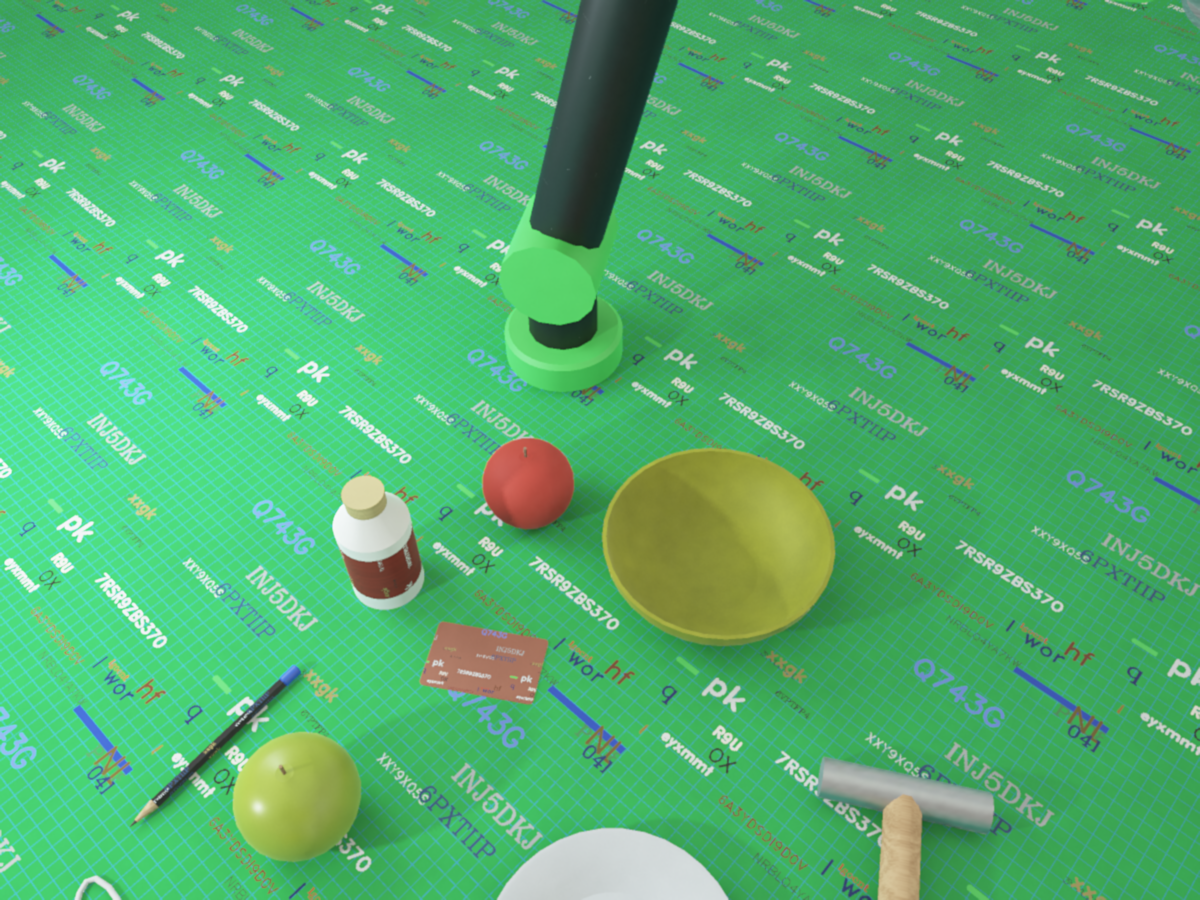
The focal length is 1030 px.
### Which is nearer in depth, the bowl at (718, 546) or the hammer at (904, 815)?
Closer: the hammer

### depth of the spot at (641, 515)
It's 83.0 centimeters away.

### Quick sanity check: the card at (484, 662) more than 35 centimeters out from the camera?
yes

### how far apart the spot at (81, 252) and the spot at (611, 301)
Close to 56.0 centimeters.

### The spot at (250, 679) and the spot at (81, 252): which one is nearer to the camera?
That's the spot at (250, 679).

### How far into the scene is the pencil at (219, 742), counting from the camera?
About 72.3 centimeters from the camera.

